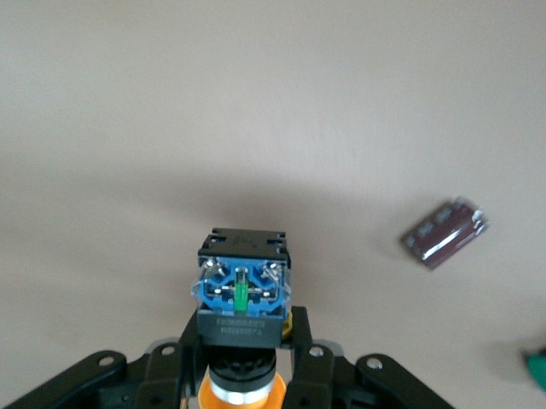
* **yellow button visible:** yes
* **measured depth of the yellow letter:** yellow letter not visible
